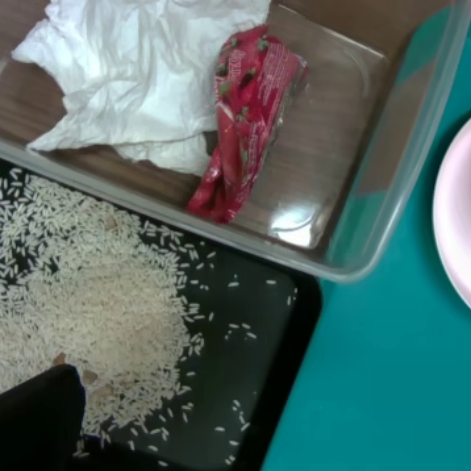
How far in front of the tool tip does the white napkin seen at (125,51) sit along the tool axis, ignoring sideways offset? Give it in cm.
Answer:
21.1 centimeters.
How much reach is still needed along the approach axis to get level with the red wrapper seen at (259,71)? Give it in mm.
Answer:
208 millimeters.
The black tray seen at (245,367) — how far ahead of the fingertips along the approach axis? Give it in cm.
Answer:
15.8 centimeters.
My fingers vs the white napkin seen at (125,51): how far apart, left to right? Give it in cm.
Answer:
10.0 centimeters left.
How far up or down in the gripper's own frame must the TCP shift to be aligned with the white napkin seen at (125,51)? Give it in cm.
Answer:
6.0 centimeters up.
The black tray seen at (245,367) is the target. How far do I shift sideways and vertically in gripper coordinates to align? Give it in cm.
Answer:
3.1 centimeters left, 14.1 centimeters down.
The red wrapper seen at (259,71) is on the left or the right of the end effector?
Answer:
Left.
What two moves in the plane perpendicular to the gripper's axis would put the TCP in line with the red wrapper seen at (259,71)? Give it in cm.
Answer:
1.8 centimeters left, 4.9 centimeters up.
